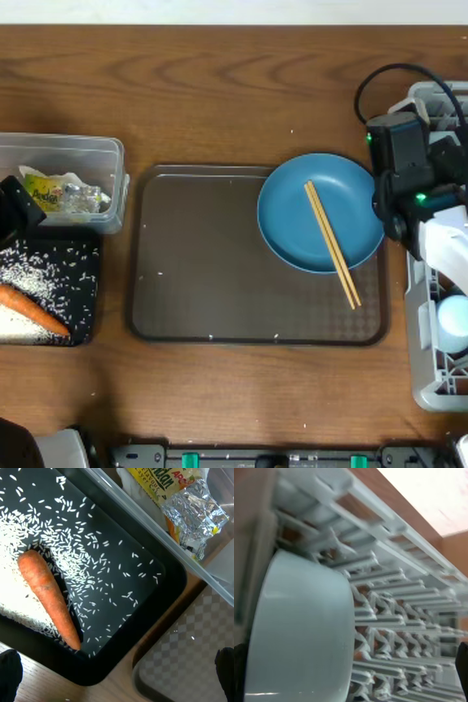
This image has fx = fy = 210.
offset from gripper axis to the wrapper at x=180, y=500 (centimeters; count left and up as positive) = -6.8, 5.5
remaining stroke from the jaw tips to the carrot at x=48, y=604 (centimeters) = 13.2
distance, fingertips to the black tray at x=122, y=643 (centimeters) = 18.1
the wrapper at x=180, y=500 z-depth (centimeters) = 22.1
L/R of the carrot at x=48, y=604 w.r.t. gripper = left
